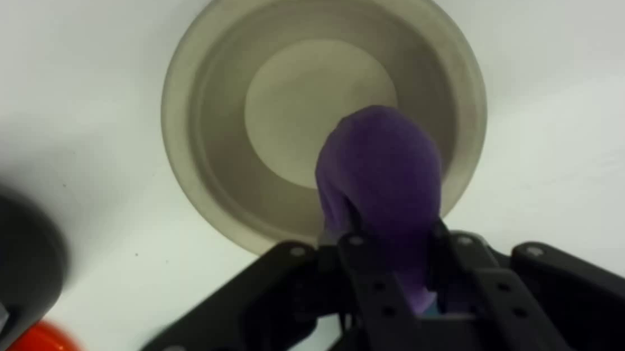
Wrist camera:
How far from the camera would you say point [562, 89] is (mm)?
220 mm from the camera.

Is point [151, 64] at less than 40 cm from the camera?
Yes

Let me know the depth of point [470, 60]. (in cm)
The depth is 19.6 cm.

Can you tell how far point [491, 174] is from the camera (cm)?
I'd estimate 24.3 cm.

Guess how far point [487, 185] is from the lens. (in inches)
The depth is 9.7 in.

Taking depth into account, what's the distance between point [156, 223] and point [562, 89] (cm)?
Around 25.4 cm.

